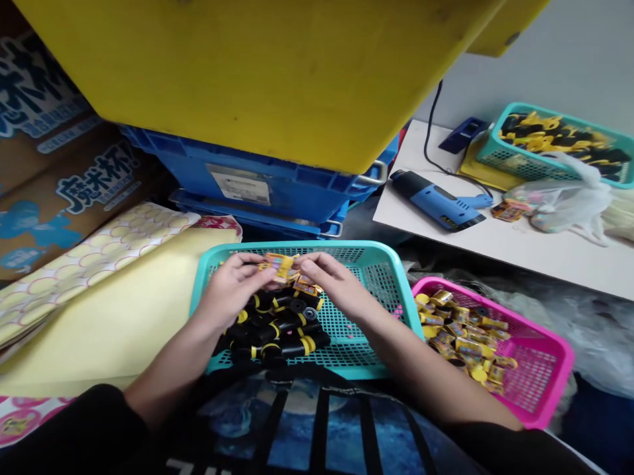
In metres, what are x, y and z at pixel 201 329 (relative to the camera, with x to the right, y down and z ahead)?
(-0.122, 0.128, 0.199)

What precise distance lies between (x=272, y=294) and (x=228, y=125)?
1.114 ft

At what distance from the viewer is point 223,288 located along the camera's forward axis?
0.726 ft

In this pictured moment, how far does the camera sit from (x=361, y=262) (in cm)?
46.1

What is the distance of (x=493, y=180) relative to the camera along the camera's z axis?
697 millimetres

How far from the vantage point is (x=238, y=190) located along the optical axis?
399mm

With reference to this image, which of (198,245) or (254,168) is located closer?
(254,168)

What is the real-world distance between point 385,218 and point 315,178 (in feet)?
1.02

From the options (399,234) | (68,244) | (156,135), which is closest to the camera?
(156,135)

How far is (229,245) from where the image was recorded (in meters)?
0.37

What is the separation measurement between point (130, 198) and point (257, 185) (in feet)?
1.24

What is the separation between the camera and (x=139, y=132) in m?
0.25

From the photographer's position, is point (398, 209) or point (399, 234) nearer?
point (398, 209)

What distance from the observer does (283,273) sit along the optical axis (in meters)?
0.26

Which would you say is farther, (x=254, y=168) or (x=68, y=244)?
(x=68, y=244)

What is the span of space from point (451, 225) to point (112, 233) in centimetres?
78.4

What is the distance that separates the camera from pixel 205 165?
12.98 inches

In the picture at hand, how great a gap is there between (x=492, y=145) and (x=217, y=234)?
775 millimetres

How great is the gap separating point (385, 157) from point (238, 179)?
0.24 metres

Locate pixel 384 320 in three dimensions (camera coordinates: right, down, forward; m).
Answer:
(0.071, 0.121, 0.242)

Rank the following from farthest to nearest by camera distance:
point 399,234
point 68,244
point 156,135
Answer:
point 399,234, point 68,244, point 156,135

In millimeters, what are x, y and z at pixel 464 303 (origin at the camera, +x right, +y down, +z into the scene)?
(392, 237, 642)

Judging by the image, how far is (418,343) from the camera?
24.6 centimetres
